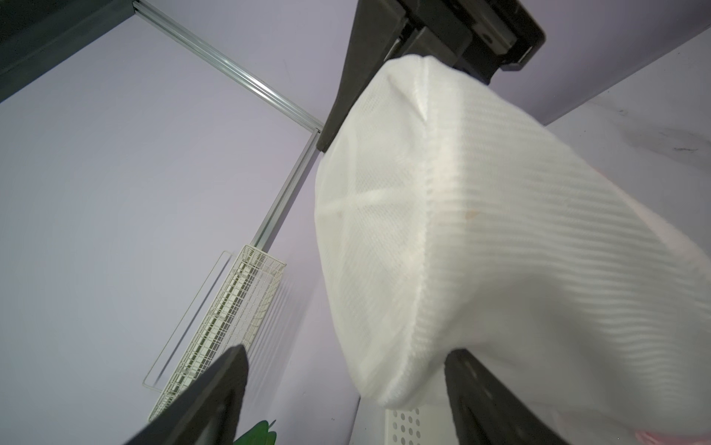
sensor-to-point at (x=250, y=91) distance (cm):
70.9
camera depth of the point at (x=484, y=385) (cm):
7.1
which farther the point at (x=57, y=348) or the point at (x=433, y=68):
point at (x=57, y=348)
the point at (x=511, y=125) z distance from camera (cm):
7.4
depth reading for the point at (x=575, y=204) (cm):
7.4
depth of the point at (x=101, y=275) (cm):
46.4
